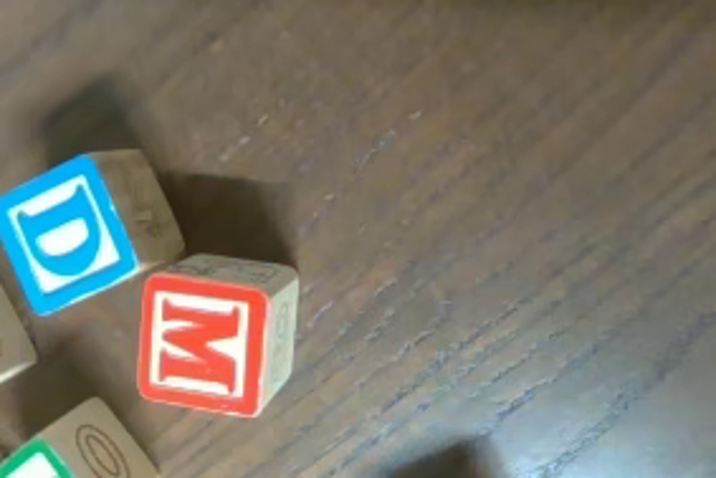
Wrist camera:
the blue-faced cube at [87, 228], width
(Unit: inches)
Maybe 1.5 inches.
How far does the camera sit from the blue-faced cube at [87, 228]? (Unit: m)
Around 0.192 metres.
